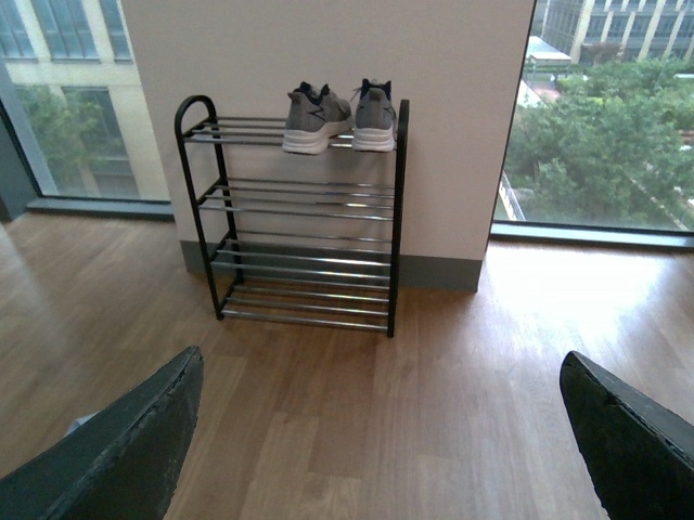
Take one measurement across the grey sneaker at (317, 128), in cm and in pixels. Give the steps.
Physical span ≈ 12.9 cm
Edge pixels: (315, 154), (322, 88)
Span in the image = √((322 − 315)² + (154 − 88)²) = 66 px
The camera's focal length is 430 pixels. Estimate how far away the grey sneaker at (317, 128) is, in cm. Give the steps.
Distance = focal length × physical span ÷ span in the image = 430 × 12.9 ÷ 66 = 84.0 cm
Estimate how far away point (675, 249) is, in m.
1.452
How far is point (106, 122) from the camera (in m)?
1.609
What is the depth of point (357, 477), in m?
0.814
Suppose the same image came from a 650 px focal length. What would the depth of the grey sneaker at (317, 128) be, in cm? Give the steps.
Distance = focal length × physical span ÷ span in the image = 650 × 12.9 ÷ 66 = 127.0 cm
